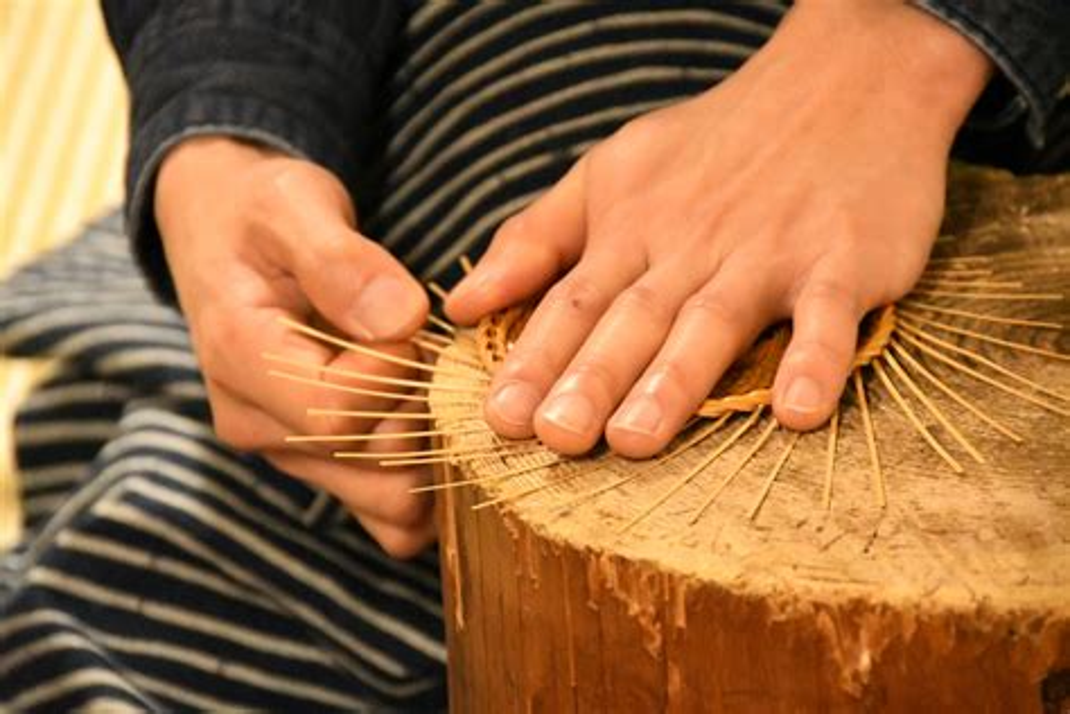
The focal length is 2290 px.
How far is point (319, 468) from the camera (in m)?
0.645
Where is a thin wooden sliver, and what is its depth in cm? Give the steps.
Position in the image: (366, 376)
Edge pixels: (262, 355), (481, 394)
Apparent size = sqrt((481 - 262)**2 + (394 - 355)**2) = 222 px
True size ~ 5.9 cm
Distance from the camera = focal length * true size / apparent size = 2290 * 5.9 / 222 = 60.9 cm
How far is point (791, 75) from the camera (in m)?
0.607
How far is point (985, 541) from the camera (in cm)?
50.4
